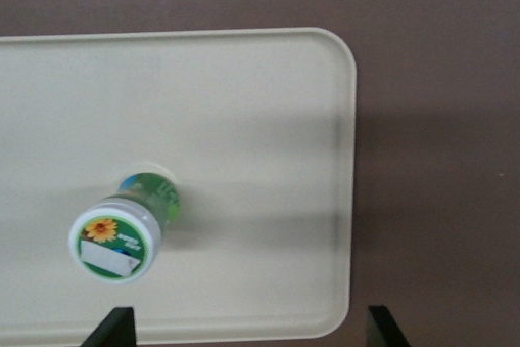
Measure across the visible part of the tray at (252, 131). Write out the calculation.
Physical span ~ 27.3 cm
Edges: (146, 34), (155, 343)
Apparent span = sqrt((155 - 146)**2 + (343 - 34)**2) = 309 px
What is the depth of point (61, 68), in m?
0.30
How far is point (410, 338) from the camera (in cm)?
37.9
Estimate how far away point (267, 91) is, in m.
0.31
